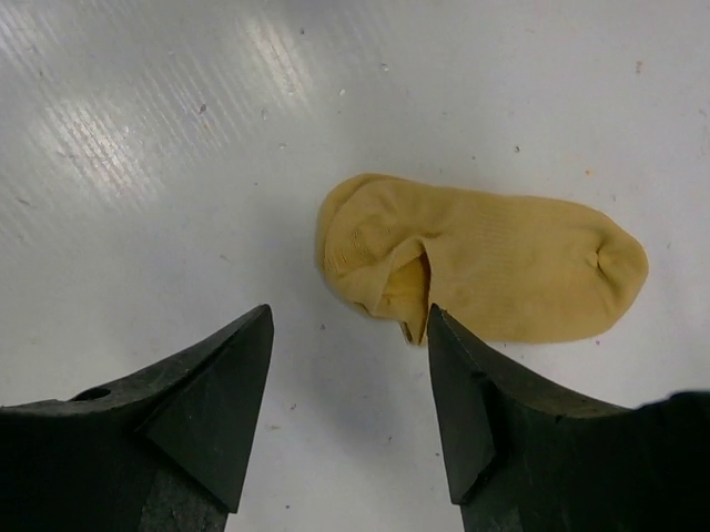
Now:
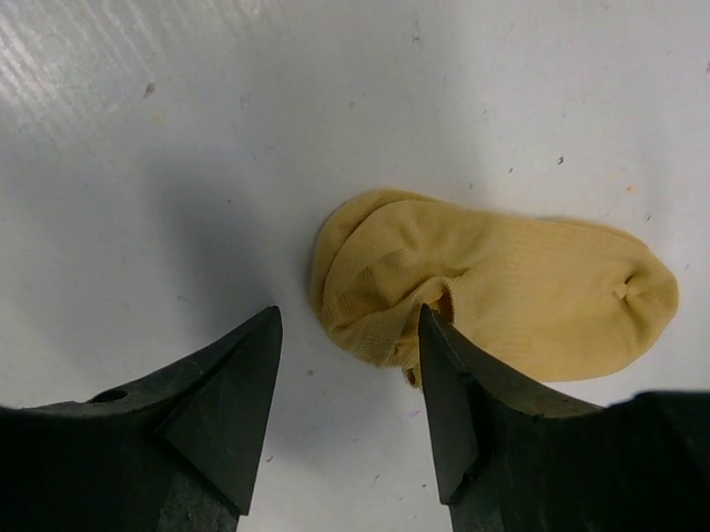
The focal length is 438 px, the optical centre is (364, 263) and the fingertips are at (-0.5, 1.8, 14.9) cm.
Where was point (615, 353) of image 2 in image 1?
[594, 315]
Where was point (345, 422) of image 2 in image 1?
[355, 377]
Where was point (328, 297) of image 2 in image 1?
[328, 252]
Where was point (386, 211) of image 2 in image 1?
[369, 187]
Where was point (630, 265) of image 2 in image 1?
[595, 234]
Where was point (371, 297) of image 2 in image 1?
[361, 253]
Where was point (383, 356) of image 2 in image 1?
[374, 301]
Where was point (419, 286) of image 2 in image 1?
[400, 243]
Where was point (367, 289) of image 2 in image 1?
[358, 247]
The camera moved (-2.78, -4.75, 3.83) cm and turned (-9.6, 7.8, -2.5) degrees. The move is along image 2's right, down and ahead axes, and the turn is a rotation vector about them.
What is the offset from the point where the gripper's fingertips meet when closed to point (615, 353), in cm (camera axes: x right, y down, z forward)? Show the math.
In image 1: (594, 315)
Lens distortion: small
Corrected for the turn = (594, 315) rotated by (9.6, -7.8, 2.5) degrees = (520, 248)
Shift in y = 248 - 353 = -105 px
Pixels from centre = 248 - 263 = -15 px
Depth = (focal length * move down - pixels from centre * move ahead) / shift = (438 * (-4.75) - (-15) * 3.83) / (-105) = (-2080.5 - (-57.45)) / (-105) = -2023.05 / (-105) = 19.3 cm
Right of the camera = (x - centre x) * depth / focal length = (615 - 364) * 19.3 / 438 = 11.1 cm
Down from the camera = (y - centre y) * depth / focal length = (353 - 263) * 19.3 / 438 = 4.0 cm
Offset = (right, down, depth) - fingertips = (11.1, 4.0, 19.3) - (-0.5, 1.8, 14.9) = (11.6, 2.2, 4.4) cm
Would the fingertips close on that exact spot? no
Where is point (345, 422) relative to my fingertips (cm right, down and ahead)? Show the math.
In image 1: (355, 377)
Lens distortion: small
Corrected for the turn = (355, 377) rotated by (9.6, -7.8, 2.5) degrees = (292, 300)
Shift in y = 300 - 422 = -122 px
Pixels from centre = 300 - 263 = 37 px
Depth = (focal length * move down - pixels from centre * move ahead) / shift = (438 * (-4.75) - 37 * 3.83) / (-122) = (-2080.5 - 141.71) / (-122) = -2222.21 / (-122) = 18.2 cm
Right of the camera = (x - centre x) * depth / focal length = (345 - 364) * 18.2 / 438 = -0.8 cm
Down from the camera = (y - centre y) * depth / focal length = (422 - 263) * 18.2 / 438 = 6.6 cm
Offset = (right, down, depth) - fingertips = (-0.8, 6.6, 18.2) - (-0.5, 1.8, 14.9) = (-0.3, 4.8, 3.3) cm
Would the fingertips close on that exact spot? no
